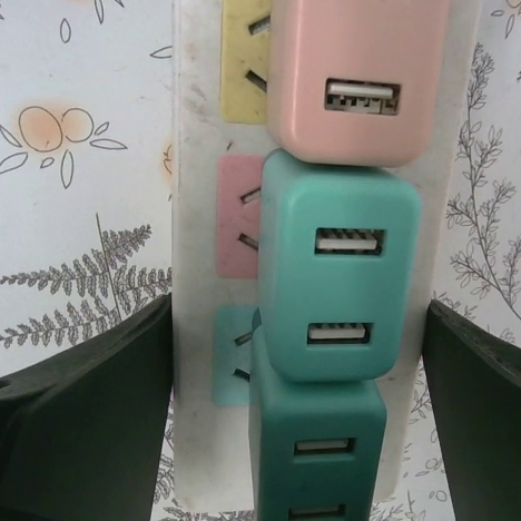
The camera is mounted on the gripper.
Query: Which side of the photo, top or bottom, should a crop start from so that the teal plug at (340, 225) disappears before the white power strip? Return JSON.
Result: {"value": "top"}
Query: If someone looks at this photo as it is, which side, right or left, should they search for the teal plug? Return JSON.
Result: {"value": "right"}
Query: Suppose the teal plug and the white power strip swapped positions. From the camera's view, which side of the teal plug would the white power strip sit on, right or left? Return JSON.
Result: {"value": "right"}
Query: Towing the white power strip and the teal plug away from the lens together, is the white power strip the trailing one? Return JSON.
Result: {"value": "no"}
Query: Would the socket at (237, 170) have a smaller row number than the white power strip in an image array where row 0 is the top? Return JSON.
Result: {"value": "yes"}
